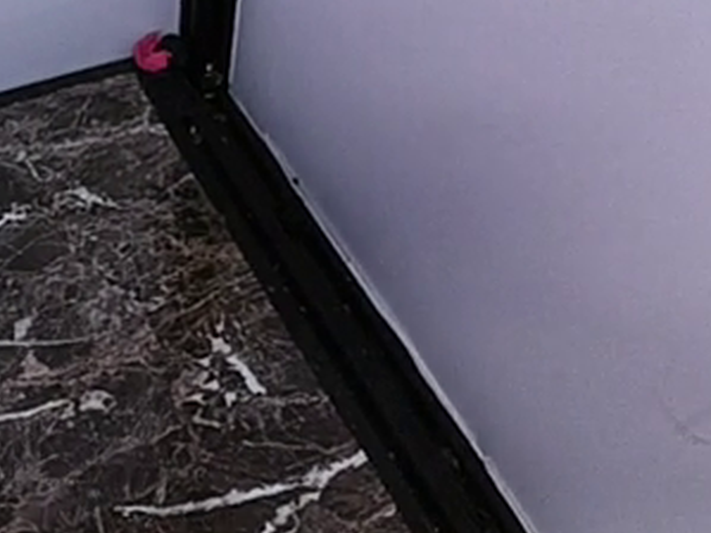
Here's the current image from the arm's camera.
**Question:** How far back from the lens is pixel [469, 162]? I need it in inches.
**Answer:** 14.7 in

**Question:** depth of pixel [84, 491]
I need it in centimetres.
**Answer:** 34.1 cm

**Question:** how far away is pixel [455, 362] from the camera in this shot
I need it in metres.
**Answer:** 0.428 m

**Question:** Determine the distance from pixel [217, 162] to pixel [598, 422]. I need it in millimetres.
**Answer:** 269 mm

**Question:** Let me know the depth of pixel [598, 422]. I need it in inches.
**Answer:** 13.6 in

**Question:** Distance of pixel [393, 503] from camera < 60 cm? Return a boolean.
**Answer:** true

